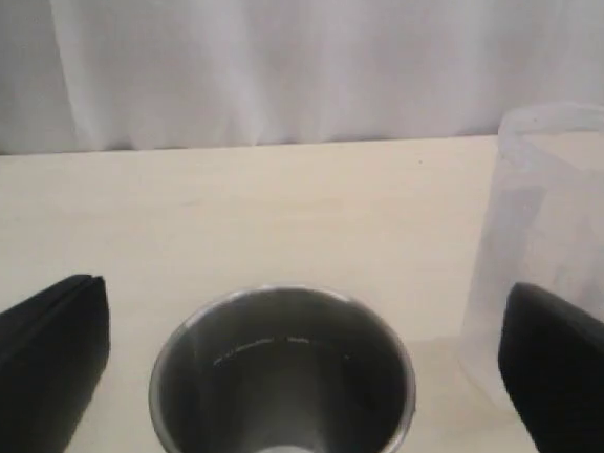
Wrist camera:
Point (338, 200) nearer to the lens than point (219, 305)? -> No
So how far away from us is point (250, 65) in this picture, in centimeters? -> Roughly 54.5 centimeters
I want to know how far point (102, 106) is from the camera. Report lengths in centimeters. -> Roughly 55.2 centimeters
